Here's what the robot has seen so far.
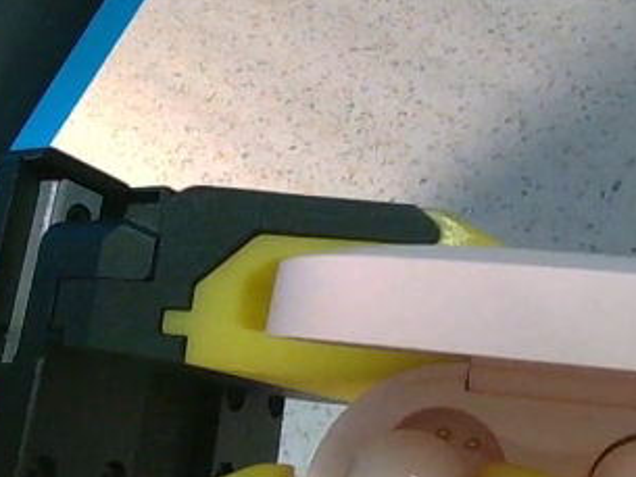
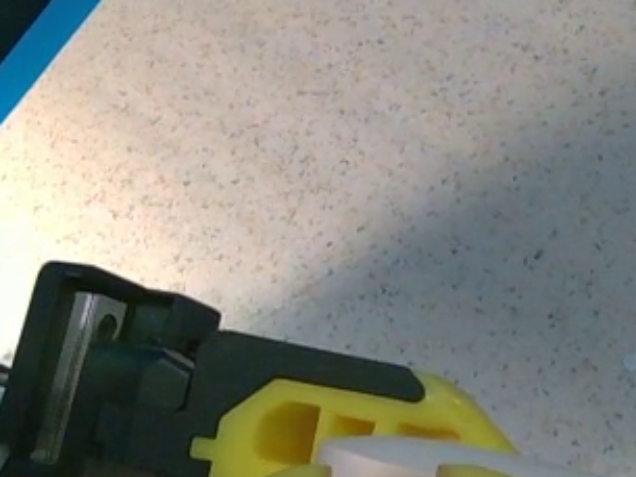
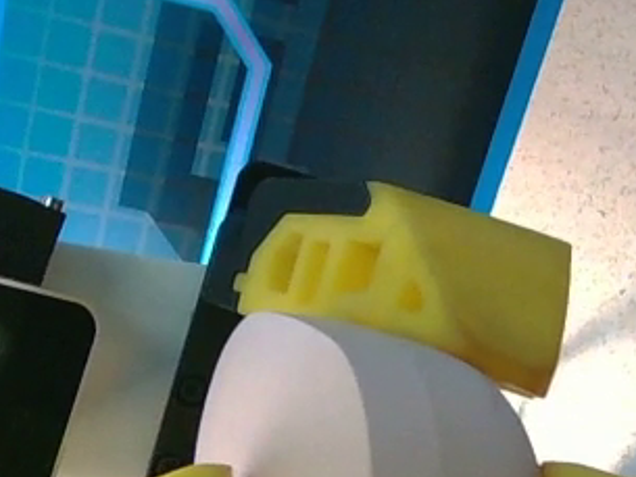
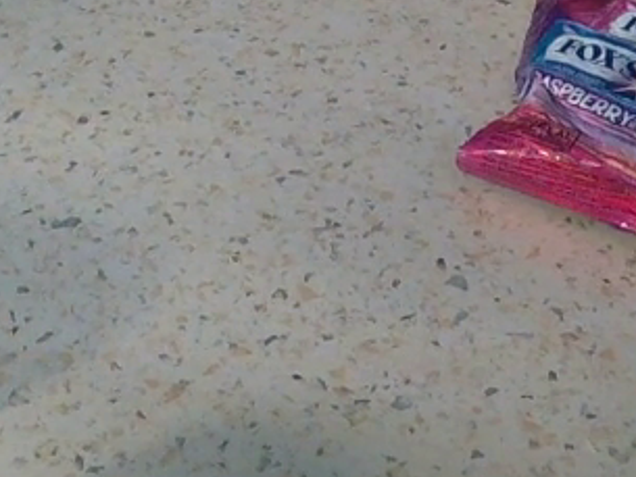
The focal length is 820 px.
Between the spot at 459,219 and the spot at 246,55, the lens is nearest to the spot at 459,219.
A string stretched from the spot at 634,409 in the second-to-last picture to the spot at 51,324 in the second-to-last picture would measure 37.5cm.
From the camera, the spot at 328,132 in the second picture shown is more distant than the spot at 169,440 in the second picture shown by 31.5cm.
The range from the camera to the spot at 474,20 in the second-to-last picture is 68.3cm.
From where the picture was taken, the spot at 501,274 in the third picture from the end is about 37.5cm away.
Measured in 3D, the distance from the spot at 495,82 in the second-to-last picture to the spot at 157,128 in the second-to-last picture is 29.2cm.
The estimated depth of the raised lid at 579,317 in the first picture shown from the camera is 6.4cm.
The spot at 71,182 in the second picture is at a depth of 54.6cm.
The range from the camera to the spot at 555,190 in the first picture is 34.8cm.
